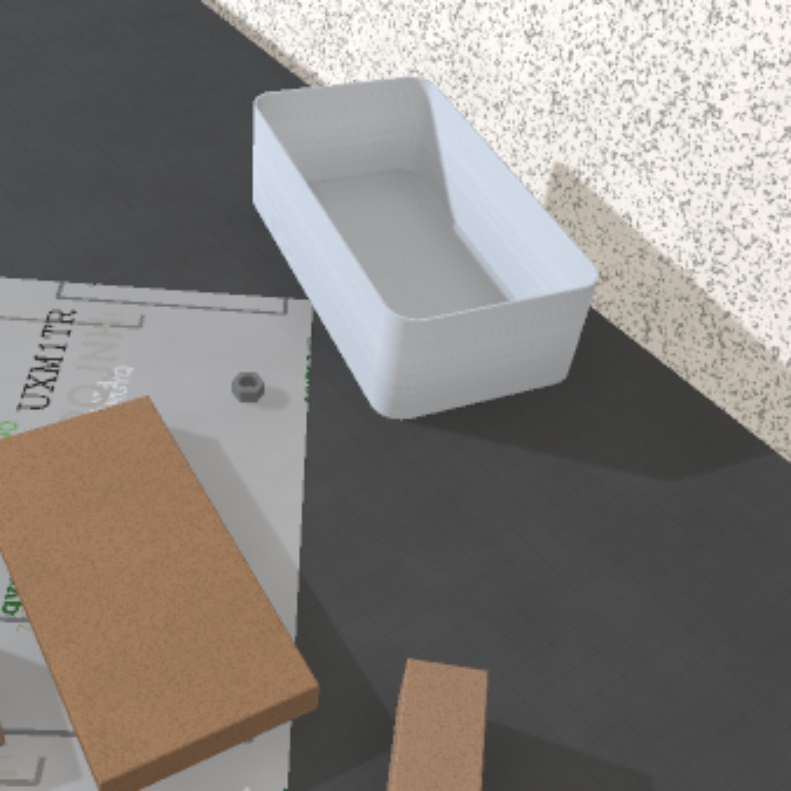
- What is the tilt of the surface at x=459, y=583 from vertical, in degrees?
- roughly 90 degrees
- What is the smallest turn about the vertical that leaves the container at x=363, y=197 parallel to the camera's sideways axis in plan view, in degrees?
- roughly 66 degrees
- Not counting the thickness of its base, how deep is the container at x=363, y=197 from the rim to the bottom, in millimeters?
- roughly 85 mm
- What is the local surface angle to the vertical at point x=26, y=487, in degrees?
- roughly 90 degrees
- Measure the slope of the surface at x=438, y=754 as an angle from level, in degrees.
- roughly 0 degrees
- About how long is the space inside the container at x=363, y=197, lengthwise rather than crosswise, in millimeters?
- roughly 286 mm
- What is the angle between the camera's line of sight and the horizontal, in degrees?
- roughly 43 degrees
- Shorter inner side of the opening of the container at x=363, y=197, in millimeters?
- roughly 153 mm
